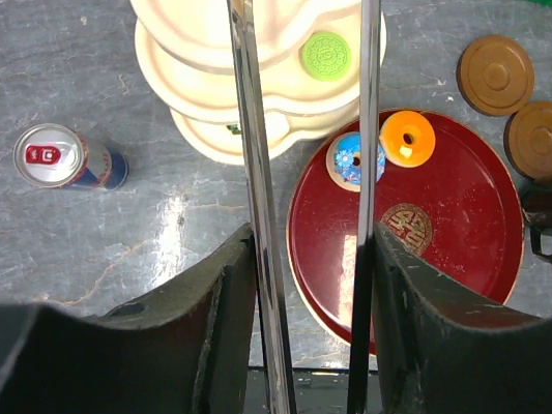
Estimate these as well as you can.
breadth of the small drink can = 4.8 centimeters
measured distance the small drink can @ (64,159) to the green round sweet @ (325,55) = 23.3 centimeters
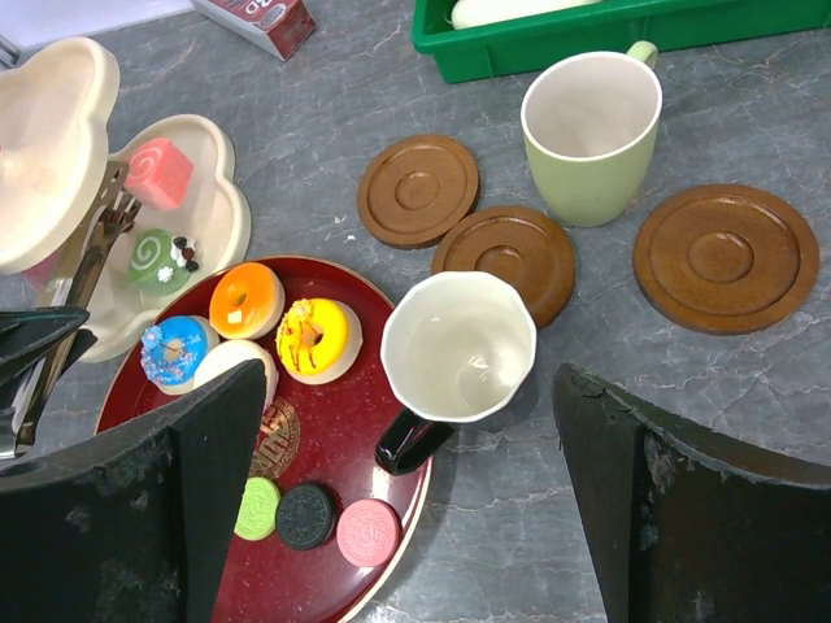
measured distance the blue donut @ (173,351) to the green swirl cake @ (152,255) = 10.3 centimeters
